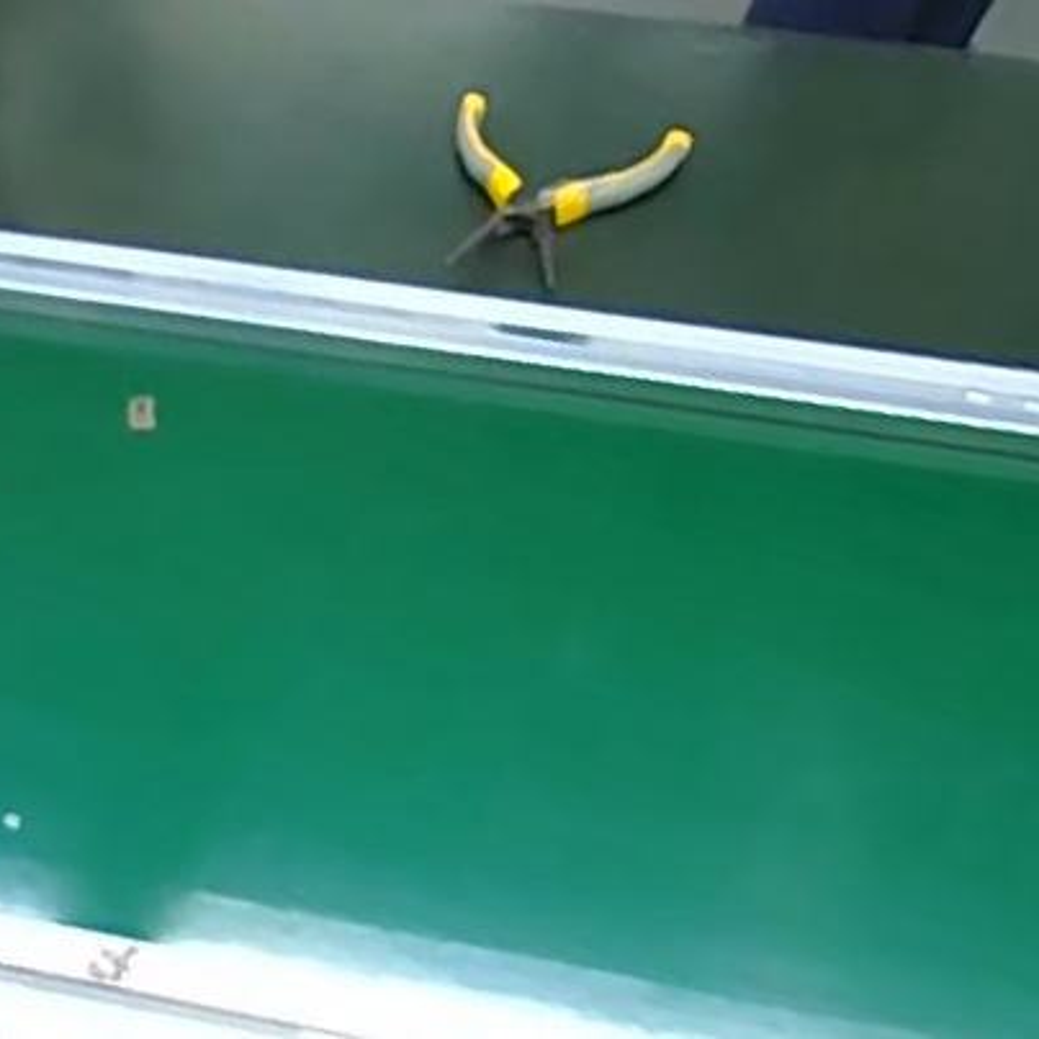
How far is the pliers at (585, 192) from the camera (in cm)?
76.1
